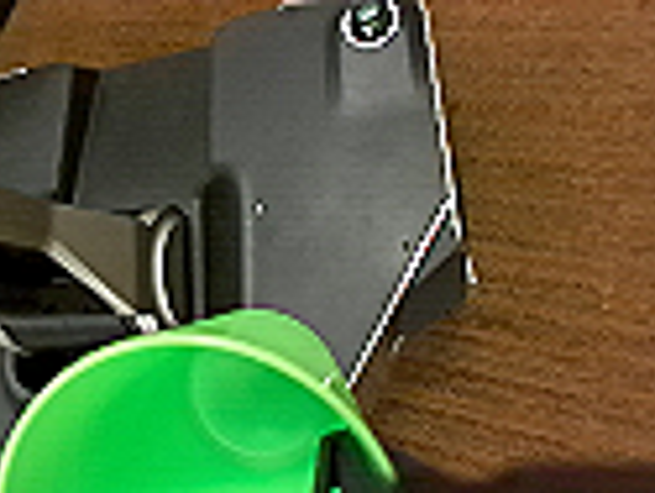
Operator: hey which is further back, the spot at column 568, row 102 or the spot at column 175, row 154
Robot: The spot at column 568, row 102
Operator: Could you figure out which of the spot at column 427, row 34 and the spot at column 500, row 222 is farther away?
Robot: The spot at column 500, row 222
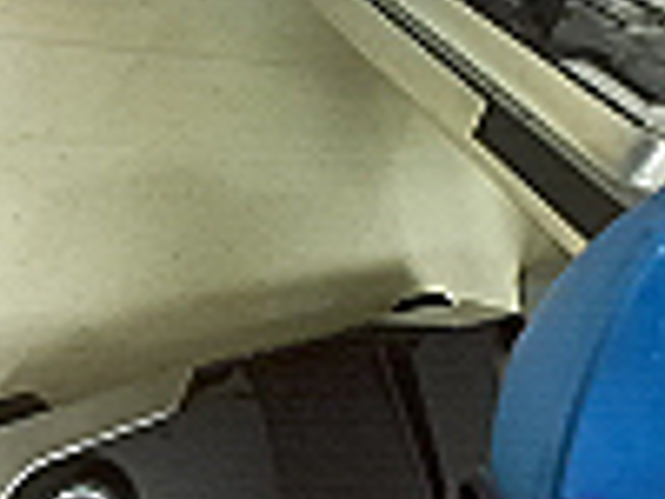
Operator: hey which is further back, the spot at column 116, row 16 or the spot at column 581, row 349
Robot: The spot at column 116, row 16
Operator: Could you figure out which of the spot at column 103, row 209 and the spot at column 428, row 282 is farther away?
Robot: The spot at column 428, row 282
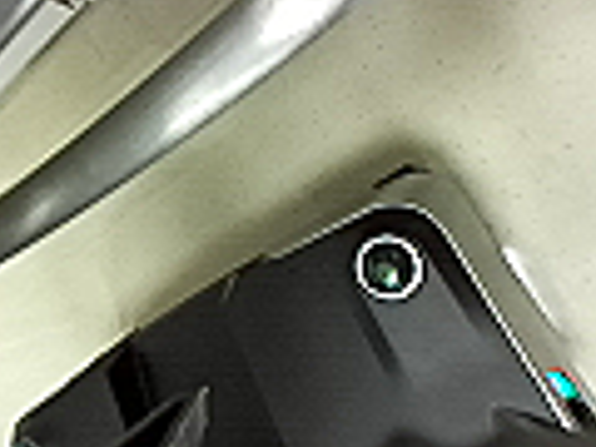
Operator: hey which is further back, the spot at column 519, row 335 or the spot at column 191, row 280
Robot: The spot at column 191, row 280
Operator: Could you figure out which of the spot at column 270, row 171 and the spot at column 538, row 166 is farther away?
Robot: The spot at column 270, row 171
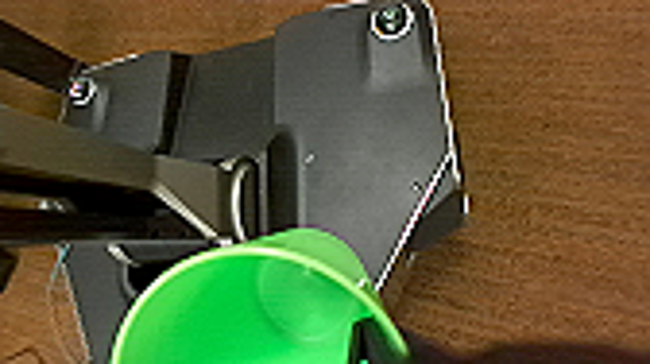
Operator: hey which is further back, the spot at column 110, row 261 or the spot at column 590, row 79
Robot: The spot at column 590, row 79
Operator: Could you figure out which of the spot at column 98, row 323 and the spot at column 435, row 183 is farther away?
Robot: The spot at column 98, row 323
